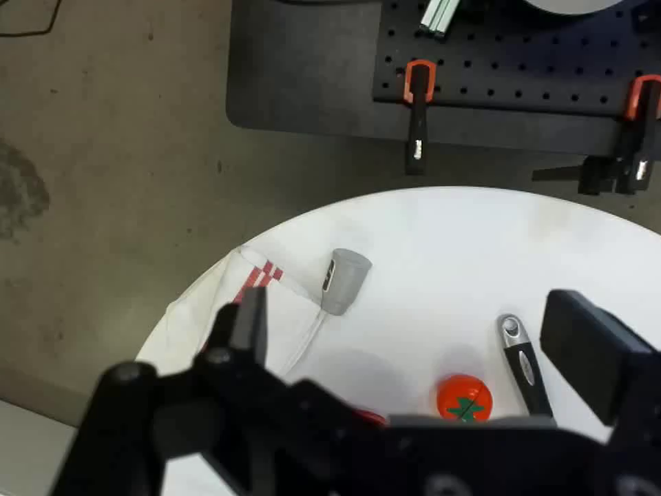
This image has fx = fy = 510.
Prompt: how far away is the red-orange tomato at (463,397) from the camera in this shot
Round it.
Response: ~57 centimeters

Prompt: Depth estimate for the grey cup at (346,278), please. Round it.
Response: ~58 centimeters

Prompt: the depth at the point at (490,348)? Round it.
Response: ~59 centimeters

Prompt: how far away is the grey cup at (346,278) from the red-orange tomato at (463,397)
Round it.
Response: ~18 centimeters

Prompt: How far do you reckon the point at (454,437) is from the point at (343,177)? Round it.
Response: ~126 centimeters

